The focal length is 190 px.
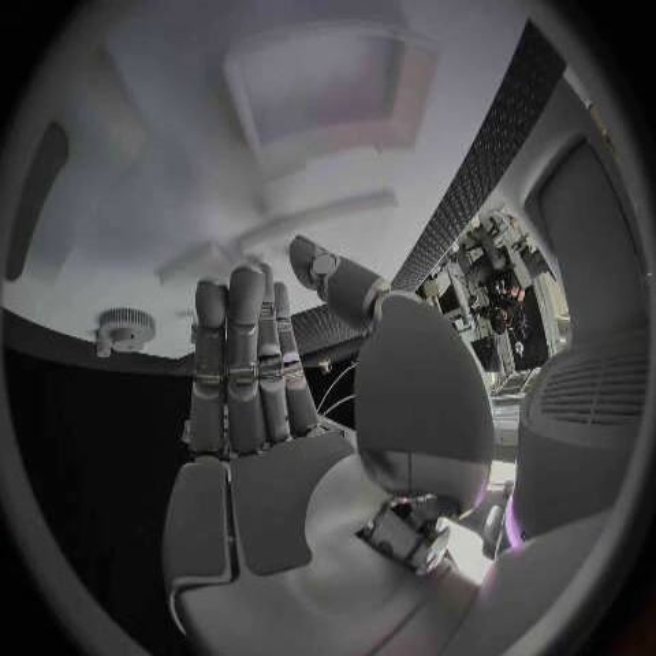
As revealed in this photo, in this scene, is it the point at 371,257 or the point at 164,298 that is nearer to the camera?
the point at 164,298

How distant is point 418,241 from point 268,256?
0.542 feet

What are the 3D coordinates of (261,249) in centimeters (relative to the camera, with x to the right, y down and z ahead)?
(-4.4, -4.5, 12.2)

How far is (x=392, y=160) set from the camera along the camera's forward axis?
0.279ft

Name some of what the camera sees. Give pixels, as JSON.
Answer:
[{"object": "gear", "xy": [123, 327]}]

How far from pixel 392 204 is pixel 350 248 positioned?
4.8cm

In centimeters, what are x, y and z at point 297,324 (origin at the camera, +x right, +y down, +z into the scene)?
(-4.7, -0.4, 32.5)

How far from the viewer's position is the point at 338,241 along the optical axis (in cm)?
13.8

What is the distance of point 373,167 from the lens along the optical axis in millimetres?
88

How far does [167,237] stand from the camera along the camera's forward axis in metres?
0.080

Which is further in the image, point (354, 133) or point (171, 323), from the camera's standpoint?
point (171, 323)

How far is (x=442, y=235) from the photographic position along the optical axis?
18.8cm

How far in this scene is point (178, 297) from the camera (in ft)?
0.433

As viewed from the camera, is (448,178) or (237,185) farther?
(448,178)

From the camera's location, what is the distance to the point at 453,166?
0.091 metres

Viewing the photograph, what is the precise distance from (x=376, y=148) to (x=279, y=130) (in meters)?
0.050

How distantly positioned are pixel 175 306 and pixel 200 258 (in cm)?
6.9

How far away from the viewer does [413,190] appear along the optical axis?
0.109 metres
